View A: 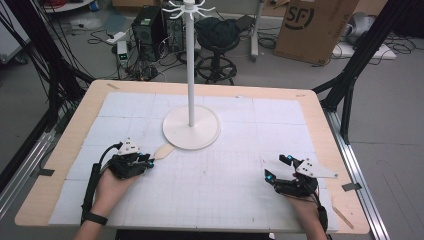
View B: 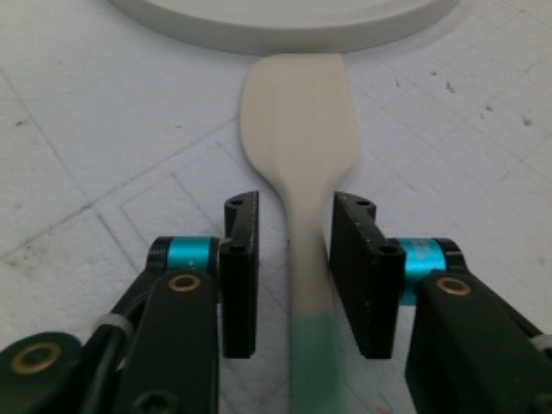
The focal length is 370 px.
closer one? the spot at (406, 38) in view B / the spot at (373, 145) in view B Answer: spot at (373, 145) in view B
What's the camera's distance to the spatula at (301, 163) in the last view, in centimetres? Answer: 12
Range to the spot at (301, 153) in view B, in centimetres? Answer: 13
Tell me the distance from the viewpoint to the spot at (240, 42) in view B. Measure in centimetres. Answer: 15
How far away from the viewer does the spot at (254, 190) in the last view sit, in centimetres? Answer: 12
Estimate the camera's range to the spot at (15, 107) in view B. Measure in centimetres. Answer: 13
